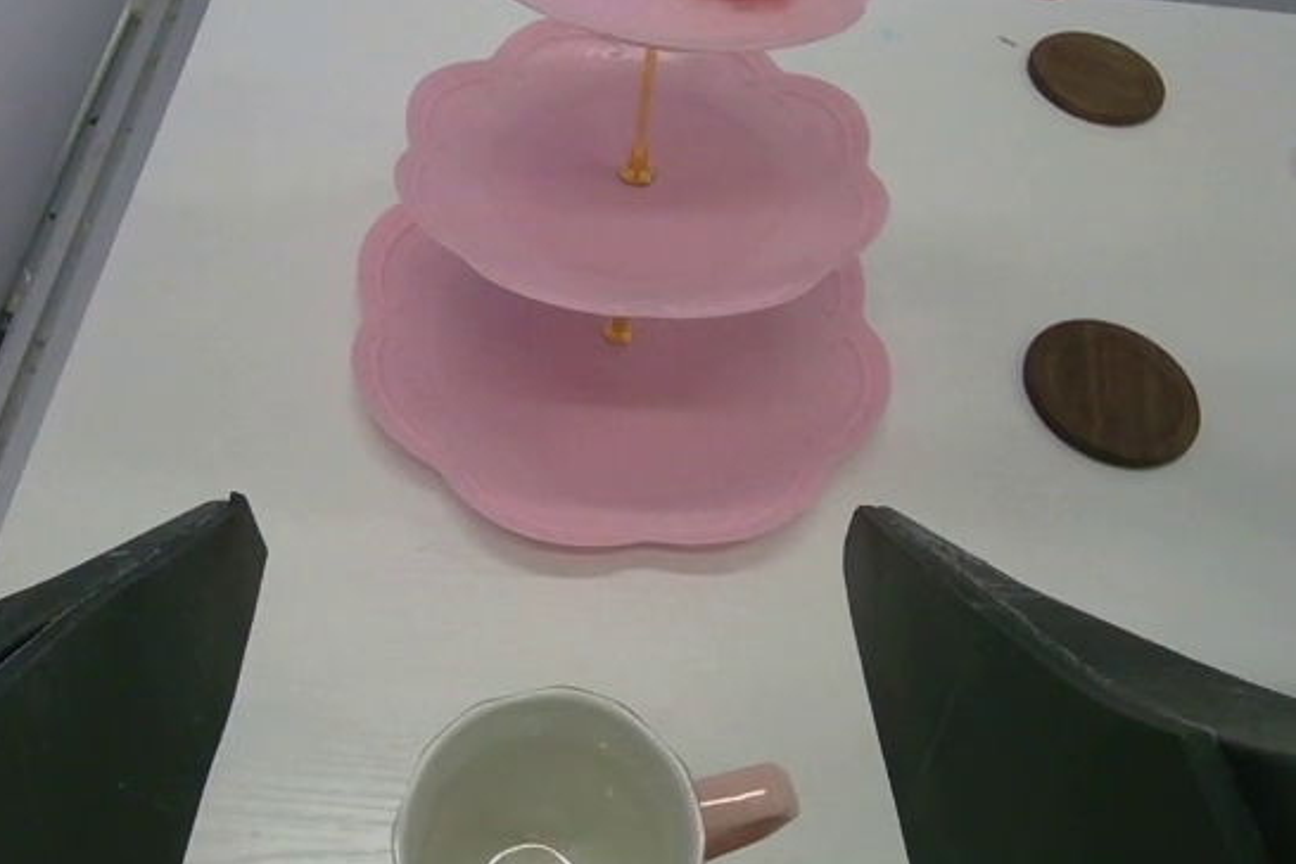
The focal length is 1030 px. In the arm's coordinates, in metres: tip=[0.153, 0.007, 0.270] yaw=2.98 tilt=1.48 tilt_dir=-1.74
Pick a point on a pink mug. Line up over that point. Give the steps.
Pink mug: pixel (566, 858)
Spot straight below the gripper: (523, 849)
Error right in the image ≈ 0.015 m
Error up in the image ≈ -0.001 m
Image right, in the arm's axes = (cos(yaw), sin(yaw)) = (cos(2.98), sin(2.98)) = (-0.987, 0.161)
Image up, in the arm's axes = (-sin(yaw), cos(yaw)) = (-0.161, -0.987)
Move = error right × image right + error up × image up = 0.015 × (-0.987, 0.161) + (-0.001) × (-0.161, -0.987) = (-0.015, 0.003) m
Target = tip + move = (0.153, 0.007) + (-0.015, 0.003) = (0.138, 0.010) m
Length of the move = √((-0.015)² + 0.003²) = 0.015 m
Lined up before the move (within 0.02 m)? 0.015 < 0.02, so yes
